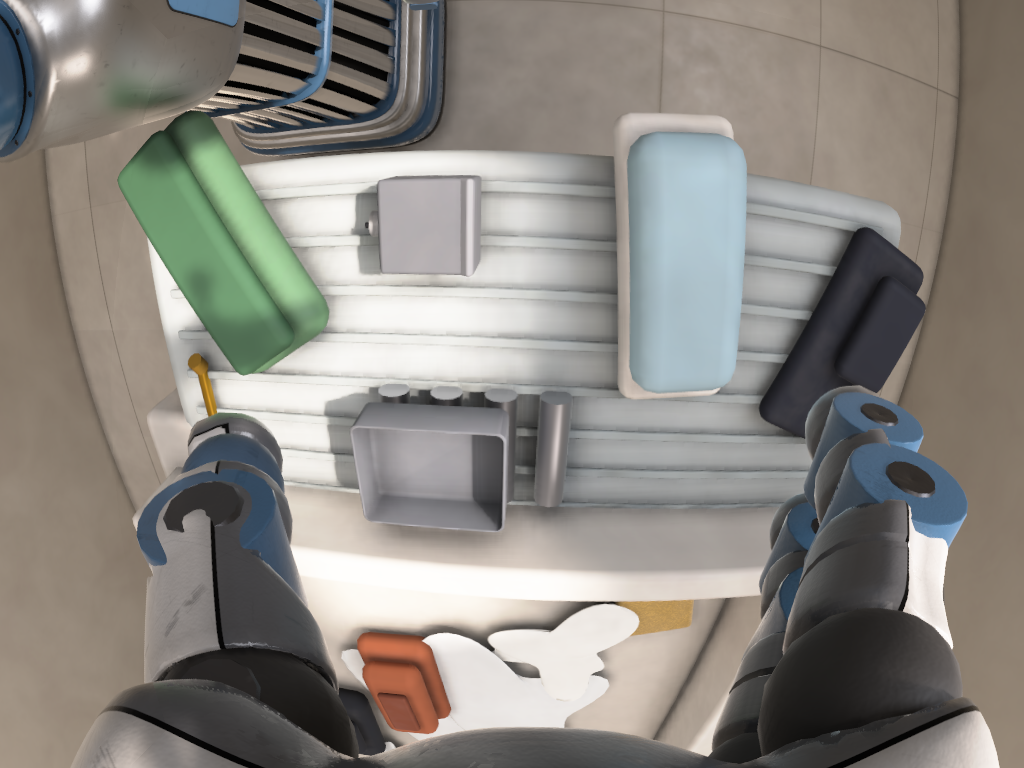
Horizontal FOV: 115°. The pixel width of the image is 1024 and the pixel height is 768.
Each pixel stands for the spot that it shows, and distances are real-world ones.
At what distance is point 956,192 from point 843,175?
0.445 meters

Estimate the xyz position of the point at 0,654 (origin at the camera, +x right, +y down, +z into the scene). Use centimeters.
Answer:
(-176.4, 93.3, 93.1)

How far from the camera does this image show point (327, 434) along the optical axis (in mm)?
617

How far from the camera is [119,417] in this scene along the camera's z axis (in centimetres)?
161.4

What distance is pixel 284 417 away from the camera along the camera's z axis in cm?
60.0

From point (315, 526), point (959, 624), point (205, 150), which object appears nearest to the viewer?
point (205, 150)

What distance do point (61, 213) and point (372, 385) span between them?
171.8 centimetres

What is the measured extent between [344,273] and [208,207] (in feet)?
0.544

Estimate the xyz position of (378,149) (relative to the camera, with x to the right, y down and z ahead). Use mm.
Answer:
(-343, -603, 1187)

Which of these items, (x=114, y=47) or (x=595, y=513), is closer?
(x=114, y=47)

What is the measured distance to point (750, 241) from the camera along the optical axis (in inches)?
19.10

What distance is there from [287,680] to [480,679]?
0.865 metres

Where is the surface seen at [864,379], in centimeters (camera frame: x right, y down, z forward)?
(39.8, -0.5, 48.1)

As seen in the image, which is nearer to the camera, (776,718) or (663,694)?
(776,718)

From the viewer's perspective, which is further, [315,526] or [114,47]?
[315,526]

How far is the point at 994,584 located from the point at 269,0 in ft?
6.500

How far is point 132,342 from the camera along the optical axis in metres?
1.465

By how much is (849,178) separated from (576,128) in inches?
31.04

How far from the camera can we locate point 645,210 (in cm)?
40.3

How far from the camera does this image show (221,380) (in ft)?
1.938

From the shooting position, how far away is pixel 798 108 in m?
1.066

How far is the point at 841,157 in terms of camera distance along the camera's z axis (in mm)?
1109

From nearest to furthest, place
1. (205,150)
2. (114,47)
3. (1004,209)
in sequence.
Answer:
(114,47) < (205,150) < (1004,209)
